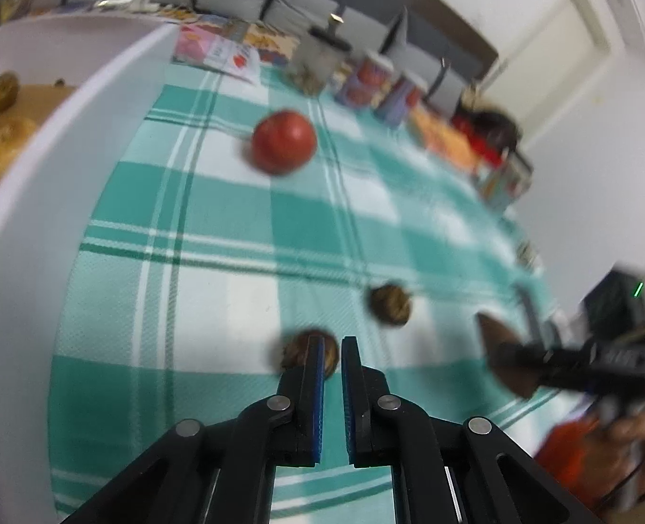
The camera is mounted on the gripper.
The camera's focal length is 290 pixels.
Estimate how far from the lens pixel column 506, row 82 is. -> About 63.2 in.
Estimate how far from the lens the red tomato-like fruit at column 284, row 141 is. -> About 10.1 in.
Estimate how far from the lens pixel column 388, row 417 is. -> About 2.9 in.
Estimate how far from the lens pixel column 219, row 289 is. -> About 7.9 in.
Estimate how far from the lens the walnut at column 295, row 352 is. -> About 7.3 in.
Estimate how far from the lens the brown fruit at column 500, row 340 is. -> About 7.8 in.
